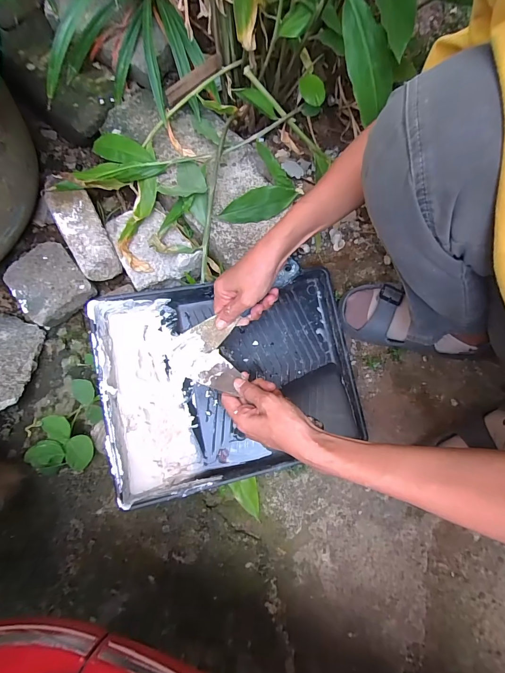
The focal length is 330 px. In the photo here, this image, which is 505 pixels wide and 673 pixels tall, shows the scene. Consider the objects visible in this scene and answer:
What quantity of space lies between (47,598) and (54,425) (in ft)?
0.76

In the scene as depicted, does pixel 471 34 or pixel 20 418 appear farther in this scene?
pixel 20 418

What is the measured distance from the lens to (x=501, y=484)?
0.26m

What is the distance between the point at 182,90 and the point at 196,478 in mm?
601

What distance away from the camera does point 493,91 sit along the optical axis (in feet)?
0.58

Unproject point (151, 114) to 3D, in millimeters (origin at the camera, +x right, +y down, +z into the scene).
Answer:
(-174, -383, 570)

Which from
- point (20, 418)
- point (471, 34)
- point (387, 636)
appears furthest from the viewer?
point (20, 418)

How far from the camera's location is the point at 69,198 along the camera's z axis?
1.777 feet

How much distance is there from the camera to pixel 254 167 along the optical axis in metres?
0.55

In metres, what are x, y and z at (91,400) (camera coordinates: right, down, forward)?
(-0.238, 0.095, 0.488)

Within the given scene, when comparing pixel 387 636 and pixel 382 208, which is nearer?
pixel 382 208

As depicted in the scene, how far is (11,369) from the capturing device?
20.19 inches

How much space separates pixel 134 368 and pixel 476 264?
0.44 meters

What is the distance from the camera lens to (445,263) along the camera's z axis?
0.824 feet

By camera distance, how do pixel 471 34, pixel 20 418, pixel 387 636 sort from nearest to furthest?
pixel 471 34 < pixel 387 636 < pixel 20 418

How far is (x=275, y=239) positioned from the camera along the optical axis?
0.37 metres

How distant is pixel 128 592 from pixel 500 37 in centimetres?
65.6

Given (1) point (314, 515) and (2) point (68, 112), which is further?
(2) point (68, 112)

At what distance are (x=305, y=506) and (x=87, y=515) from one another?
0.32 metres

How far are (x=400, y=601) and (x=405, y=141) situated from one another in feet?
1.87

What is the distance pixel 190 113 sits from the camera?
1.872 feet

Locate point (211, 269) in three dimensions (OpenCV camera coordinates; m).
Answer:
(-0.068, -0.110, 0.543)

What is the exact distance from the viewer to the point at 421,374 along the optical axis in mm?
553
